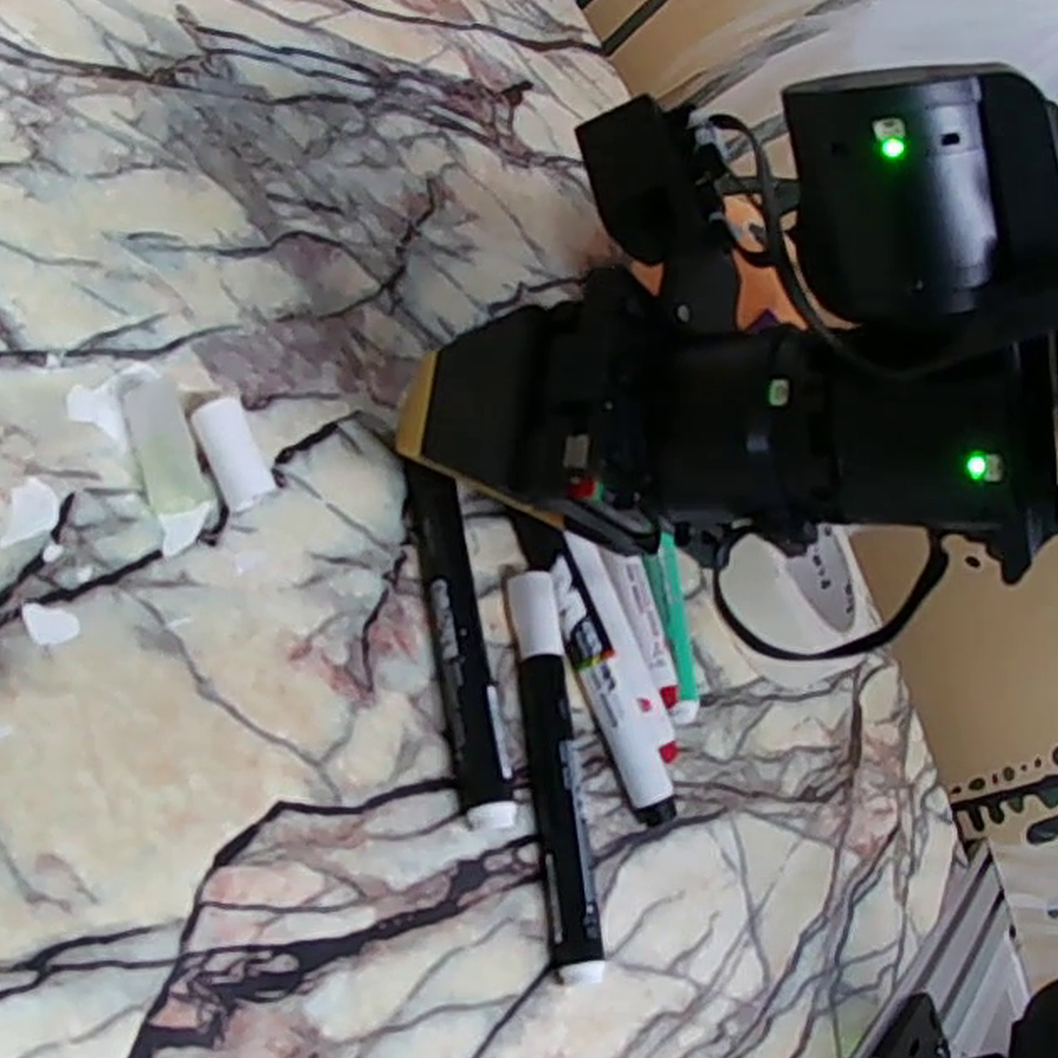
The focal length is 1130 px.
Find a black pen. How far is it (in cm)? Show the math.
Position in the image: (541, 675)
Edges: (531, 571), (580, 982)
Size in pixels = sqrt((580 - 531)^2 + (982 - 571)^2) = 414 px
Physical size ≈ 14.2 cm
Depth = focal length * physical size / size in pixels = 1130 * 14.2 / 414 = 38.8 cm
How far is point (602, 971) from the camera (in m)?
0.343
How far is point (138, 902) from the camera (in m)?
0.252
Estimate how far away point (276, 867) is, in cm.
28.5
